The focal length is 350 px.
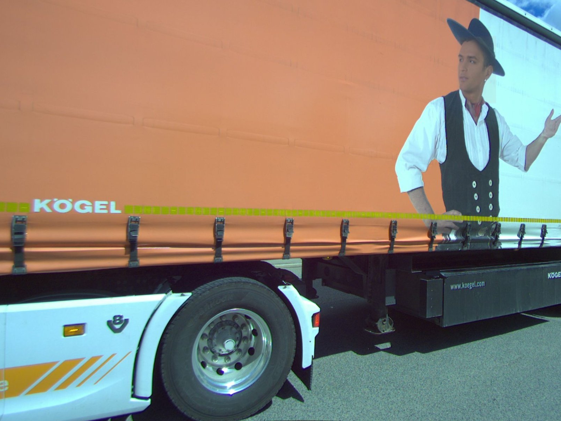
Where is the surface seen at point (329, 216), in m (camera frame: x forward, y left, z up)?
(2.88, -0.42, -0.05)

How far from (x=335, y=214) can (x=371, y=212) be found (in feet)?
1.56

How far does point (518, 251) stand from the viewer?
200 inches

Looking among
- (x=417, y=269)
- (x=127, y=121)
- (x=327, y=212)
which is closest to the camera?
(x=127, y=121)

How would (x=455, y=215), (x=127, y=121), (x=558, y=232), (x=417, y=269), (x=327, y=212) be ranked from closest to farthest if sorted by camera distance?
(x=127, y=121)
(x=327, y=212)
(x=455, y=215)
(x=417, y=269)
(x=558, y=232)

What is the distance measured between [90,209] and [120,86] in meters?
0.85

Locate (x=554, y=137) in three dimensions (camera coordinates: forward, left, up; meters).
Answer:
(4.52, -3.77, 0.97)

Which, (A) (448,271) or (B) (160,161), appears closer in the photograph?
(B) (160,161)

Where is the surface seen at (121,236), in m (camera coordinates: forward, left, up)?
(2.17, 0.96, -0.15)

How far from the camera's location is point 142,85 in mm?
2245

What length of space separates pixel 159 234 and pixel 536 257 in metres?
6.00

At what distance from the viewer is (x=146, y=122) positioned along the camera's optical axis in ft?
7.34

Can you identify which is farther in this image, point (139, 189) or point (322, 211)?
point (322, 211)

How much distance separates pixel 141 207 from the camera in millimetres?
2227

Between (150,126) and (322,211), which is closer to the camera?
(150,126)

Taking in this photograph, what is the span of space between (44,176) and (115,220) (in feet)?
1.97

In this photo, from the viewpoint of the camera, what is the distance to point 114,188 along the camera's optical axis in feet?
7.12

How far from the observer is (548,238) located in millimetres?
4472

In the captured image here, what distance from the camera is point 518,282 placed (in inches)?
161

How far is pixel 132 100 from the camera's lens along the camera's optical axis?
220 centimetres

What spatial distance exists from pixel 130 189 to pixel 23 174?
0.63 m

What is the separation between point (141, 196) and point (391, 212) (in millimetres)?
2185

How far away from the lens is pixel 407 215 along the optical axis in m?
3.30
